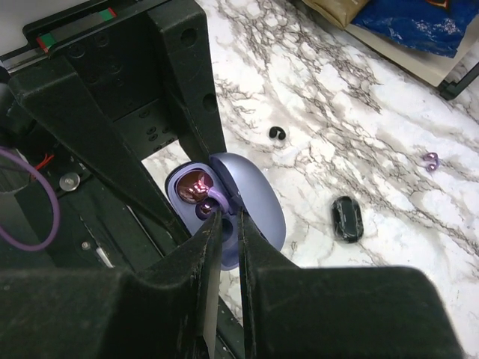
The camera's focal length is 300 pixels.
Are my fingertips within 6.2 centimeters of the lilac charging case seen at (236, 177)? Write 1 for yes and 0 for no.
1
